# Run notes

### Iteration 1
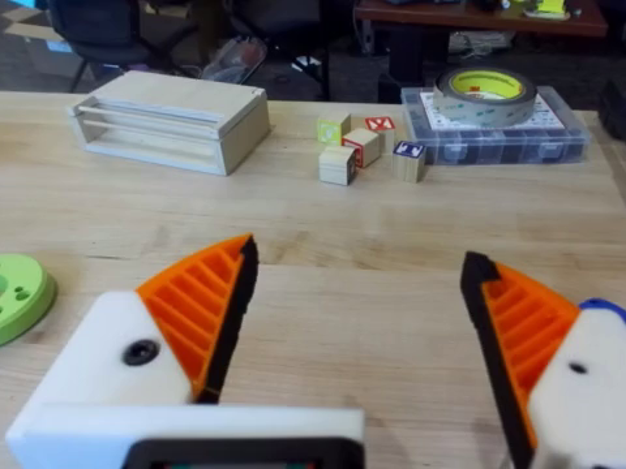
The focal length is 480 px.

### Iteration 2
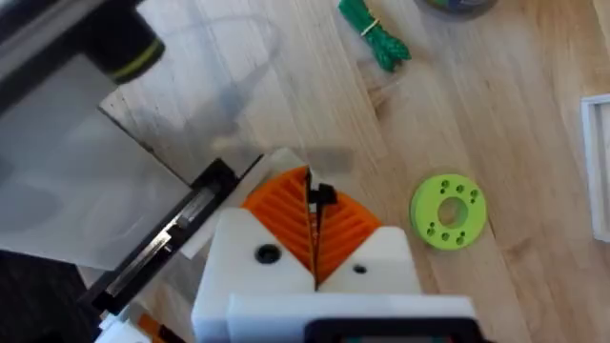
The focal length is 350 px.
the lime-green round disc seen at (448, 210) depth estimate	417 millimeters
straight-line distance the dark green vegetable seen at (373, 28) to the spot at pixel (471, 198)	223 millimeters
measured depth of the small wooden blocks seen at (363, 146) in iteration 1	496 millimeters
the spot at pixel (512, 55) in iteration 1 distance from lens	2975 millimeters
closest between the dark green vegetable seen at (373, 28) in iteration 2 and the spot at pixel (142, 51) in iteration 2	the spot at pixel (142, 51) in iteration 2
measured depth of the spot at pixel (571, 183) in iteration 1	475 millimeters
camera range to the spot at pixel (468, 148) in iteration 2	422 millimeters
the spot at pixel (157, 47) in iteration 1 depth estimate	2115 millimeters
